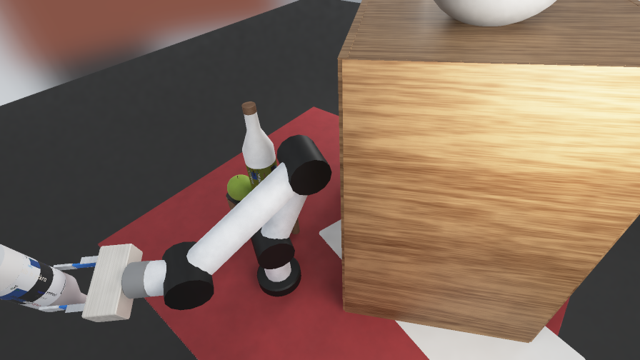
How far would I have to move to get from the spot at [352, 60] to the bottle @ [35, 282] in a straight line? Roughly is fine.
26 inches or so.
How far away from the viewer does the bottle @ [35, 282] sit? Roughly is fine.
The camera is 23 inches from the bottle @ [35, 282].
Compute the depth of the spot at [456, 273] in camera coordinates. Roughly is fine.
That's 26 inches.
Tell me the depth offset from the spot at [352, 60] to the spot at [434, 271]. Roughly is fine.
10 inches behind.
